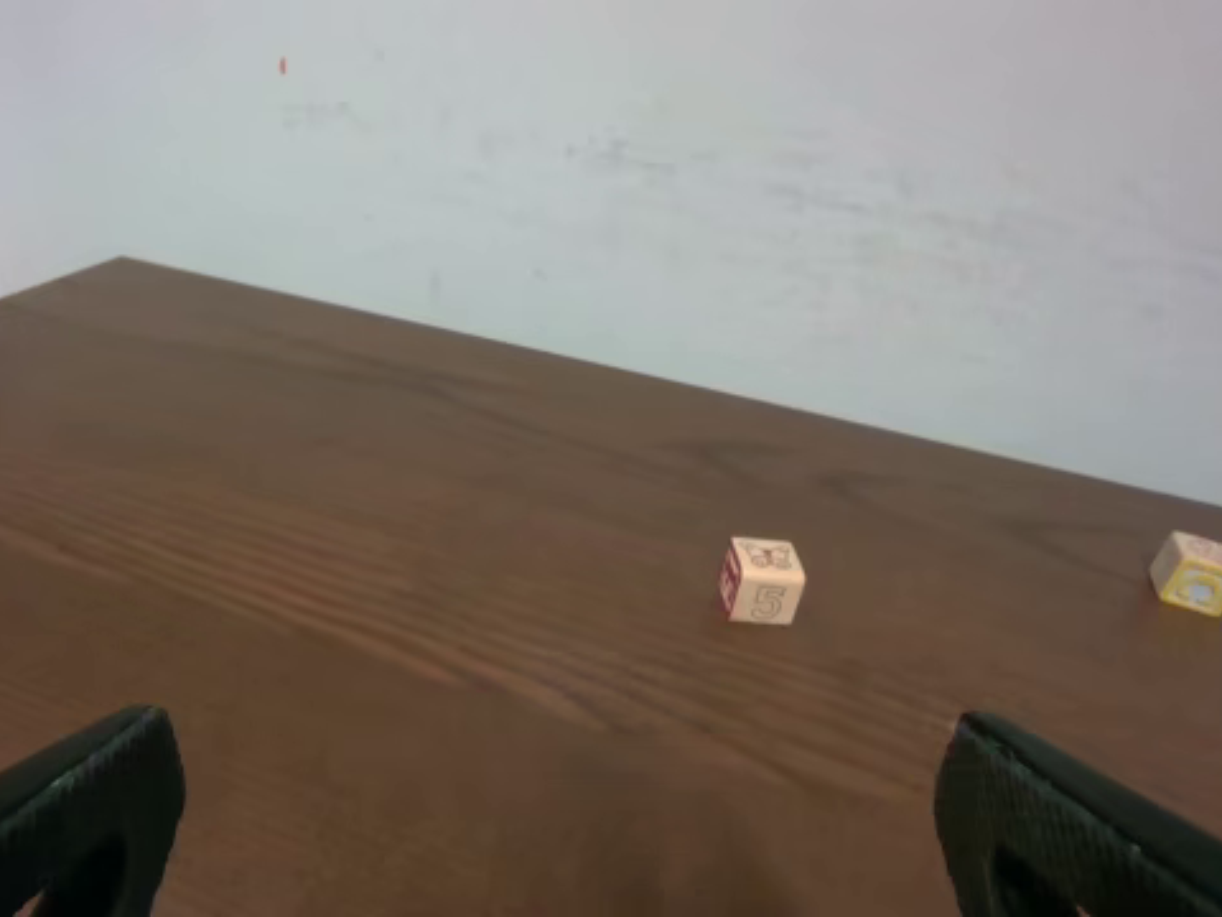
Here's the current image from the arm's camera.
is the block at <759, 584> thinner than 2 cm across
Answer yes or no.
no
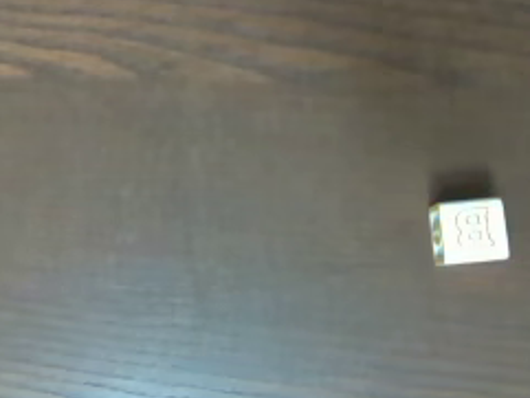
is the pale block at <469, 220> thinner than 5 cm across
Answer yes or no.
yes
